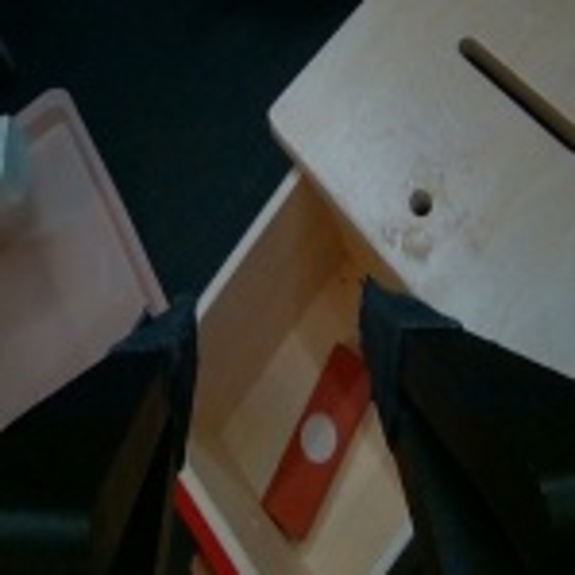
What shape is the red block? It is a long, flat rectangle.
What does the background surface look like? It is a dark, plain surface.
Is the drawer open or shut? Open
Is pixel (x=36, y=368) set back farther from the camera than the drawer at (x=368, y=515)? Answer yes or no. yes
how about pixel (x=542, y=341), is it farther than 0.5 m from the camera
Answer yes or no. no
